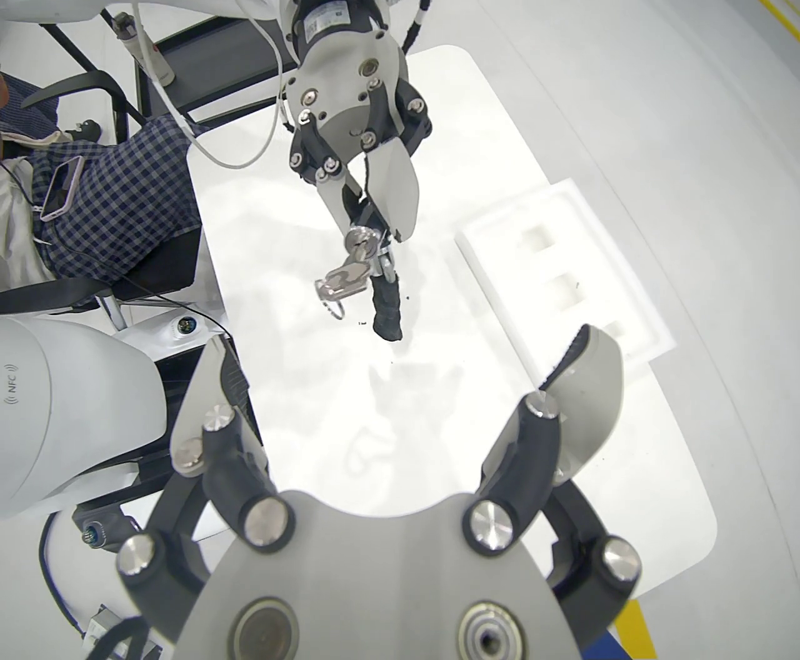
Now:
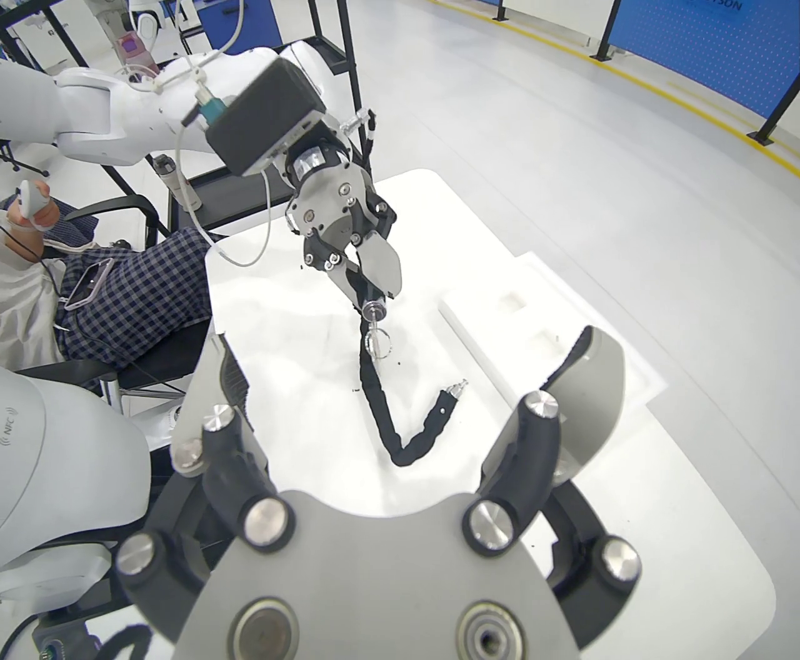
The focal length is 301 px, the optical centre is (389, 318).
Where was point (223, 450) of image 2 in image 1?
on the gripper
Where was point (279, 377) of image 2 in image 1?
[284, 305]
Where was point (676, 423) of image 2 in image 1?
[661, 355]
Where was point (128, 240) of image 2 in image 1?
[96, 120]
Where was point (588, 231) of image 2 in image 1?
[625, 141]
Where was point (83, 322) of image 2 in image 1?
[64, 235]
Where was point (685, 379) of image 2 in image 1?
[682, 315]
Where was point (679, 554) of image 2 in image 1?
[644, 491]
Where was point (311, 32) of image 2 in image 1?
out of view
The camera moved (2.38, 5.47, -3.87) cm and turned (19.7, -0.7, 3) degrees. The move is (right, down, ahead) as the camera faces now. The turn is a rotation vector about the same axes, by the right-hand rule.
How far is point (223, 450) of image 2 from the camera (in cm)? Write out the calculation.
Same point in image 1: it moves with the camera, so can't triangulate
Depth ≈ 7.4 cm
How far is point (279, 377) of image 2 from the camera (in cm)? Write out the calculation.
Same point in image 1: (284, 305)
Lens distortion: small
Without the rotation = (284, 305) rotated by (-19.7, 0.7, -3) degrees = (285, 417)
Shift in y = 417 − 377 = 40 px
Pixels from centre = 417 − 318 = 99 px
Depth = (focal length × move down − pixels from centre × move ahead) / shift = (301 × 5.47 − 99 × (-3.87)) / 40 = (1646.47 − (-383.13)) / 40 = 2029.6 / 40 = 50.7 cm
